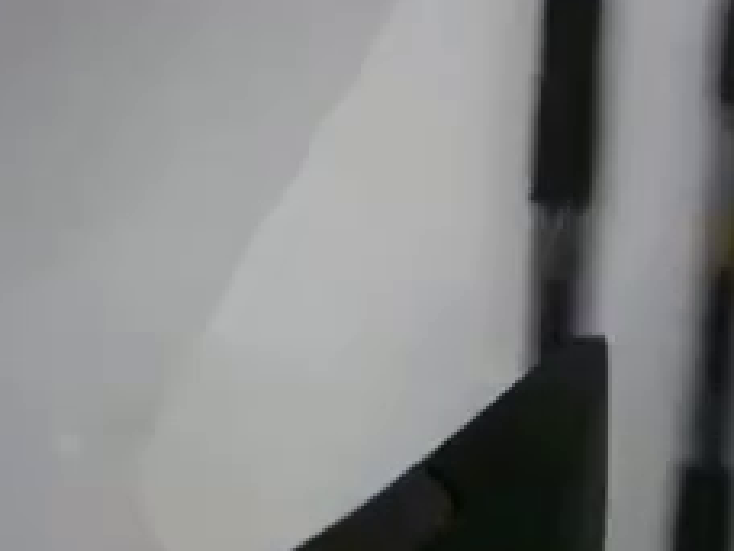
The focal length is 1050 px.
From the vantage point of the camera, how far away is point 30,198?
17.3cm

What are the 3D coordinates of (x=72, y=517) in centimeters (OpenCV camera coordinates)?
(-5.3, 4.5, 22.0)

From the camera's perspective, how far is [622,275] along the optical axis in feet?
0.583

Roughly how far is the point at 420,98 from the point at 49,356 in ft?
0.258

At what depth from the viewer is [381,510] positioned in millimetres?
70

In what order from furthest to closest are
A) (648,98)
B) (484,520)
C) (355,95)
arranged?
(355,95), (648,98), (484,520)

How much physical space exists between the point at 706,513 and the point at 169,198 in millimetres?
110

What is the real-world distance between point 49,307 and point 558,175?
0.088 meters

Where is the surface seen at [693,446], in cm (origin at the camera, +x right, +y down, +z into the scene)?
(5.5, 2.9, 17.3)

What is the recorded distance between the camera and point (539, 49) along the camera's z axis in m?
0.183

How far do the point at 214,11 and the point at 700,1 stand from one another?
3.14 inches

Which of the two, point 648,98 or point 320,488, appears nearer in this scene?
point 648,98

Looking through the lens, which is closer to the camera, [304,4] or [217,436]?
[304,4]

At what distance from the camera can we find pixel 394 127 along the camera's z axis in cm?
19.7

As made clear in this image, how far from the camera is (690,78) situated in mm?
170

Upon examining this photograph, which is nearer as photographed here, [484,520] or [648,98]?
[484,520]

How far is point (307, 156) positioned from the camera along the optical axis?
206mm

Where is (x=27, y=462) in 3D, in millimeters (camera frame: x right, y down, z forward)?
(-59, 33, 210)

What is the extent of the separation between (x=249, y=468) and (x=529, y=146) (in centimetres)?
8.4

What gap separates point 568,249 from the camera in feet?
0.598

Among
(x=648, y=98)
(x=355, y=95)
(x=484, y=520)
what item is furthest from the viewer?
(x=355, y=95)

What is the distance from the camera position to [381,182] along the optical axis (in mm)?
199

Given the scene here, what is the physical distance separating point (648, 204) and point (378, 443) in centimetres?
6.8
